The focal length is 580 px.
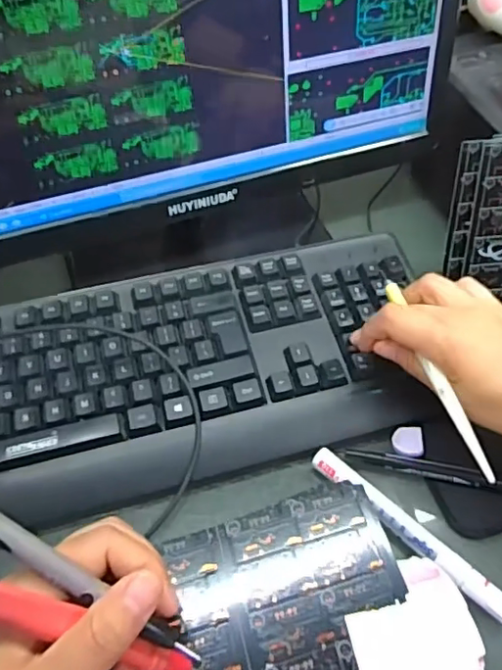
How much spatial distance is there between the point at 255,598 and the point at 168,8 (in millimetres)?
348

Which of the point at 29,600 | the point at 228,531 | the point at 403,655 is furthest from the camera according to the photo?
the point at 228,531

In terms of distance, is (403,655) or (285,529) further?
(285,529)

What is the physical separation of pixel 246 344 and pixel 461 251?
18.8 centimetres

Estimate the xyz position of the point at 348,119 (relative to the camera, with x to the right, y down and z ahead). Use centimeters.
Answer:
(7.9, -17.4, 45.7)

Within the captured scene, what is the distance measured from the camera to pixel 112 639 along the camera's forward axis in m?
0.23

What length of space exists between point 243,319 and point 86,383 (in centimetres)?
11.8

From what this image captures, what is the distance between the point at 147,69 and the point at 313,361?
0.753ft

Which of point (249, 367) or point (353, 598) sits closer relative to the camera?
point (353, 598)

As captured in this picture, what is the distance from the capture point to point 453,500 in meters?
0.39

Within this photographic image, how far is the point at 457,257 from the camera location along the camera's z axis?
45.8 centimetres

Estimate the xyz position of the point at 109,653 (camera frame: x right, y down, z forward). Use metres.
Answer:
(-0.053, 0.120, 0.234)

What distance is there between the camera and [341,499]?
13.25 inches

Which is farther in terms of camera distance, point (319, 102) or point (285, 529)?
point (319, 102)

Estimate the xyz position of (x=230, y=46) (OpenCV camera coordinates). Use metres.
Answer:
(-0.028, -0.411, 0.805)

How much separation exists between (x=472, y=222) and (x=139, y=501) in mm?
314

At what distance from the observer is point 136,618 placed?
0.24m

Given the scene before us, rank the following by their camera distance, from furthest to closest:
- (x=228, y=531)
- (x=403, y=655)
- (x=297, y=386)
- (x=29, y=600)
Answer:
(x=297, y=386) → (x=228, y=531) → (x=403, y=655) → (x=29, y=600)

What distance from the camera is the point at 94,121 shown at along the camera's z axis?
392 mm

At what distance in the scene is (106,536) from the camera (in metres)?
0.26

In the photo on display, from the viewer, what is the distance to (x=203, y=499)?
39.8 centimetres

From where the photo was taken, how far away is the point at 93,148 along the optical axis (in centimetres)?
40.3
